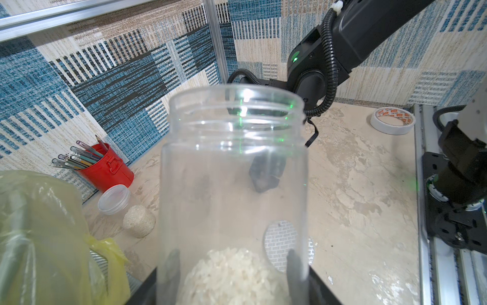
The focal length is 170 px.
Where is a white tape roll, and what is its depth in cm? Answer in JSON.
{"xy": [404, 116], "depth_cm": 46.9}
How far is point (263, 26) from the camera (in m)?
0.639
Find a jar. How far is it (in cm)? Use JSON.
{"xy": [225, 187], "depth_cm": 5.9}
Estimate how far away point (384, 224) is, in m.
0.316
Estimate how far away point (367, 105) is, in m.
0.592
